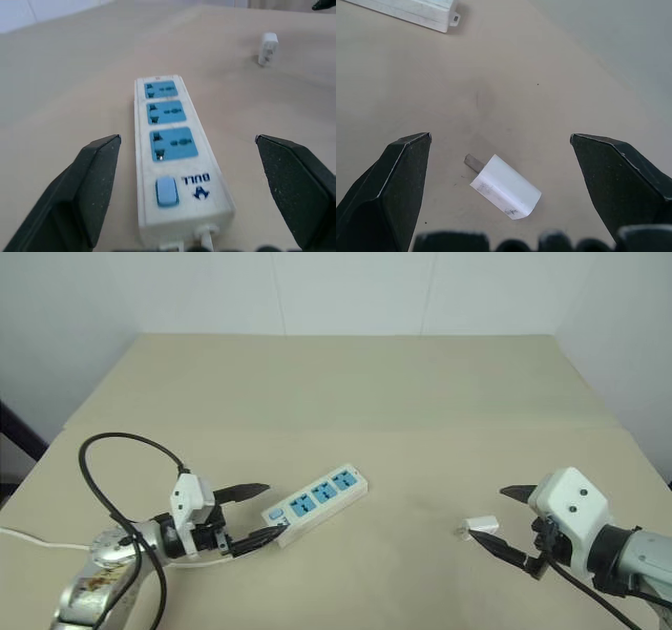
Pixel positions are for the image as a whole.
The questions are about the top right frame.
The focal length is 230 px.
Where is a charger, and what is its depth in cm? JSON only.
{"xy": [505, 188], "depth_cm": 16.4}
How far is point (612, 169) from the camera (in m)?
0.073
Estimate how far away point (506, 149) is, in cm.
21.0
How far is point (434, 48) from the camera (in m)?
0.246
